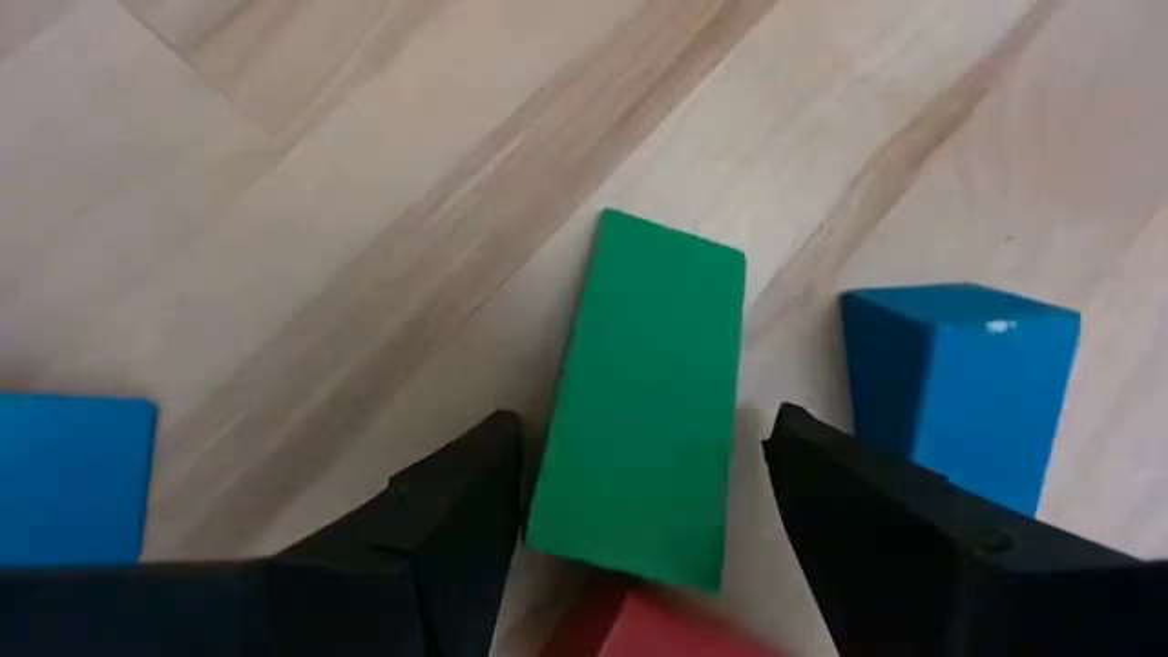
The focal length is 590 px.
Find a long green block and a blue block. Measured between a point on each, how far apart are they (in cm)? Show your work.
Long green block: at (643, 402), depth ~ 9.3 cm
Blue block: at (959, 382), depth ~ 9.5 cm
Gap across the image ~ 5.1 cm
Depth gap = 9.5 - 9.3 = 0.2 cm
Total distance = sqrt(gap across the image**2 + depth gap**2) = sqrt(5.1**2 + 0.2**2) = 5.1 cm
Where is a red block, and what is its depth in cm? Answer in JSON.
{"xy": [632, 625], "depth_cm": 8.5}
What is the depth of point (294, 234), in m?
0.102
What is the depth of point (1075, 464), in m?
0.120
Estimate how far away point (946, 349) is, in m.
0.094
